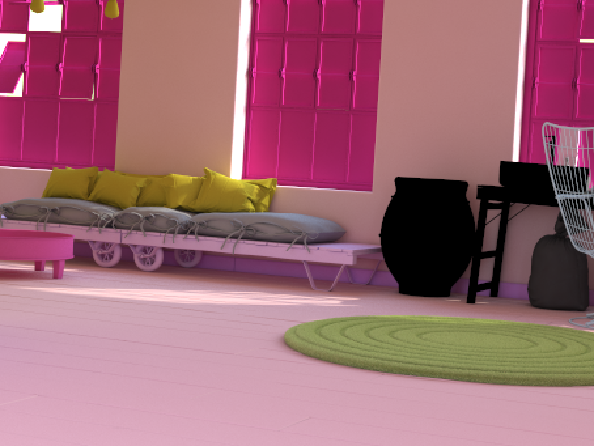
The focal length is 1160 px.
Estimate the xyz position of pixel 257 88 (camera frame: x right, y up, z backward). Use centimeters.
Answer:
(-32, 110, -956)

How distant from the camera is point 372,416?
401 cm

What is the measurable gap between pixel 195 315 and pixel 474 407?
8.32 feet

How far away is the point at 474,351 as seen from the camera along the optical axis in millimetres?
5331

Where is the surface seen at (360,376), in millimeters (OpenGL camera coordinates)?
(265, -635, -4818)

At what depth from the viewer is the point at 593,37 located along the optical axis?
828cm

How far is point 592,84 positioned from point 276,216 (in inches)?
98.8

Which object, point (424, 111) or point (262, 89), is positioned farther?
point (262, 89)

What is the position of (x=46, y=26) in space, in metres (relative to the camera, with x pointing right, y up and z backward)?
(-3.22, 2.54, -15.30)

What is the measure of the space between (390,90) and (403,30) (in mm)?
467

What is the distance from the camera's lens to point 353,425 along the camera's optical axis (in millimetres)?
3857

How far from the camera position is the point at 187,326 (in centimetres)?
605

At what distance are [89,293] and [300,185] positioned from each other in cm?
258

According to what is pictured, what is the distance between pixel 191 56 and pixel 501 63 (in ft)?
8.56

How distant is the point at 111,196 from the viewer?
9308 millimetres

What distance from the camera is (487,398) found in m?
4.45

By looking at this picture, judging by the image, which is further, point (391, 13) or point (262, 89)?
point (262, 89)

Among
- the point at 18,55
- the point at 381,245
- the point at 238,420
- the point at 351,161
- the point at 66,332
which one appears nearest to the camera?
the point at 238,420

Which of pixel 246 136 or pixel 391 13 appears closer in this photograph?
pixel 391 13

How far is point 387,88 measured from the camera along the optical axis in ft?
29.0

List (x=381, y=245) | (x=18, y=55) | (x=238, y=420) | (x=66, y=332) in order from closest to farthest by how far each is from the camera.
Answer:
1. (x=238, y=420)
2. (x=66, y=332)
3. (x=381, y=245)
4. (x=18, y=55)

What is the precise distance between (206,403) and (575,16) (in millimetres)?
5399

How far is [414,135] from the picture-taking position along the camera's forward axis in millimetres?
8758
